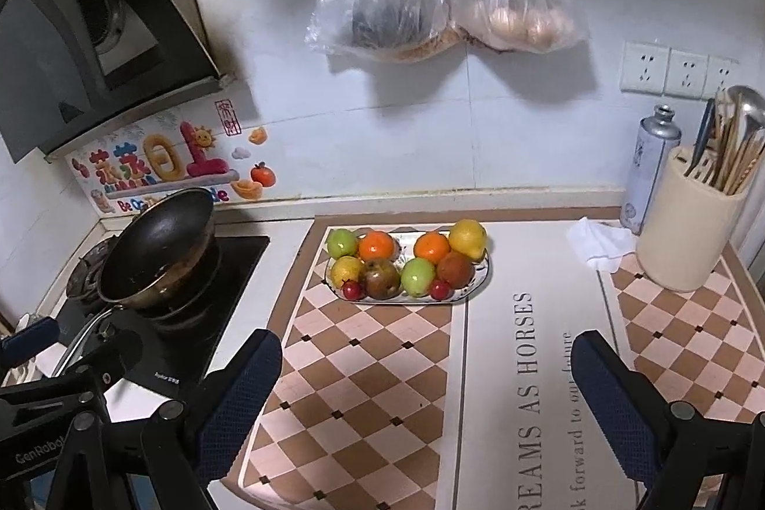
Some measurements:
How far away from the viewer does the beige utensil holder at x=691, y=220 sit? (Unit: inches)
Approximately 16.5 in.

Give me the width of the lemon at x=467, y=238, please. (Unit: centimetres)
I'd say 6.2 cm.

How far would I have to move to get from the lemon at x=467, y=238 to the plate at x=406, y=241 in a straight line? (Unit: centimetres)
About 13.6 cm apart.

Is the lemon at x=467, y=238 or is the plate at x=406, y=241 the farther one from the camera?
The plate is further.

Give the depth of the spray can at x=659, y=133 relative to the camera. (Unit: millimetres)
It's about 479 mm away.

